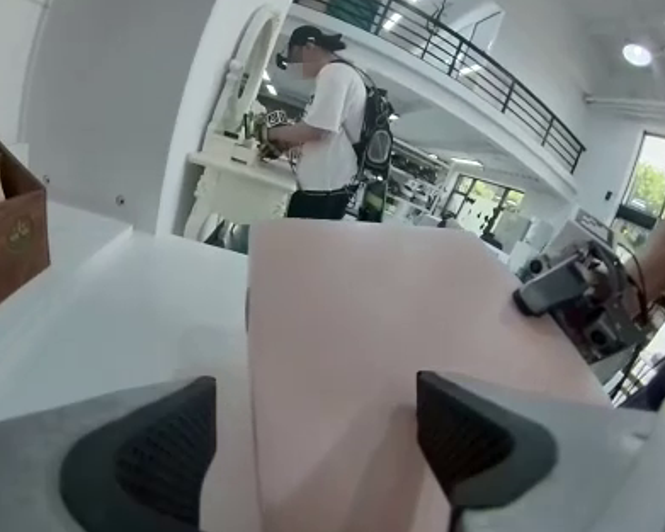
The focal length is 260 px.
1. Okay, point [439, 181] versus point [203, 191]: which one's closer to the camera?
point [203, 191]
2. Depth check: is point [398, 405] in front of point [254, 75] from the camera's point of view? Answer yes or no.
Yes
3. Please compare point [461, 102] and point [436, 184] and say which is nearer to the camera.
point [461, 102]
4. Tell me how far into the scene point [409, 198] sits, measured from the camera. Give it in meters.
4.19
